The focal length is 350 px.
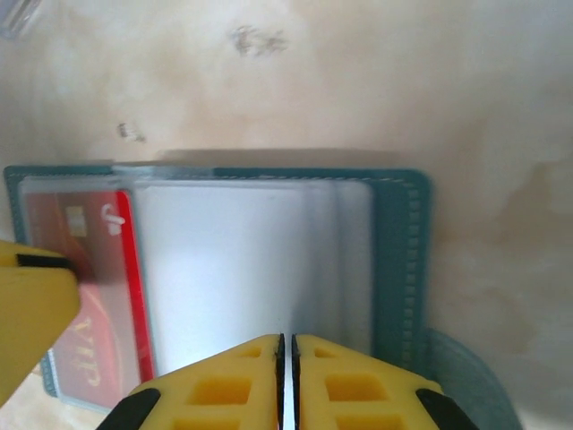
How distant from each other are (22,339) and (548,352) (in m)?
0.134

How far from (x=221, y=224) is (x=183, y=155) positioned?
0.088 ft

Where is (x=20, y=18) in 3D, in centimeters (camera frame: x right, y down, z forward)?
(-9.3, -7.0, 12.1)

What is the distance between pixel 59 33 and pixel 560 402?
0.179m

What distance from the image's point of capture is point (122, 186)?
0.111 meters

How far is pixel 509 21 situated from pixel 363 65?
29mm

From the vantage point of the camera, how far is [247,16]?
90 mm

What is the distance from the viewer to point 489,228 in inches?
3.15

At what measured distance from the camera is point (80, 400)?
0.147m

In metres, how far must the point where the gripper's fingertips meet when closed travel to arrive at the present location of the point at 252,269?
0.024

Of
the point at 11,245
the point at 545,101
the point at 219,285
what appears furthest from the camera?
the point at 11,245

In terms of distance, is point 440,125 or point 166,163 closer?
point 440,125

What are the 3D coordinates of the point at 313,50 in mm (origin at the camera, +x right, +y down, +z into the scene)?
(7, -41, 86)

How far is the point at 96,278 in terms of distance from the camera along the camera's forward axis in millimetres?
125

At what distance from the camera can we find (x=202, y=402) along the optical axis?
0.228 feet

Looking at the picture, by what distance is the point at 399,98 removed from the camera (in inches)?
3.18

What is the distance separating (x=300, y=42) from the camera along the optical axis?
0.086 meters

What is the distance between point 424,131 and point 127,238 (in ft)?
0.308

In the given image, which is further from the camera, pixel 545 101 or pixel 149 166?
pixel 149 166

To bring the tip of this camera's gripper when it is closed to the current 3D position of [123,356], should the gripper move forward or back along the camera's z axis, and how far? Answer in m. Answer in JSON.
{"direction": "forward", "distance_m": 0.035}

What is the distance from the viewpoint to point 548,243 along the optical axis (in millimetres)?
76

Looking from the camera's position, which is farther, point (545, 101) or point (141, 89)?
point (141, 89)

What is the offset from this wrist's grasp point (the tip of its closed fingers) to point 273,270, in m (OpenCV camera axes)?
(-0.004, -0.021, 0.002)

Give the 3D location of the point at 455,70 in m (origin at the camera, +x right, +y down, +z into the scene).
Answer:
(0.036, -0.032, 0.075)

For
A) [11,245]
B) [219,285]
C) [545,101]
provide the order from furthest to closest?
[11,245] → [219,285] → [545,101]

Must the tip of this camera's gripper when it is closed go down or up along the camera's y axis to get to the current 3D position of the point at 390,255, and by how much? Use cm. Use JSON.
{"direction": "up", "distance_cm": 2.6}

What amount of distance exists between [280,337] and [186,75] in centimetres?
7.8
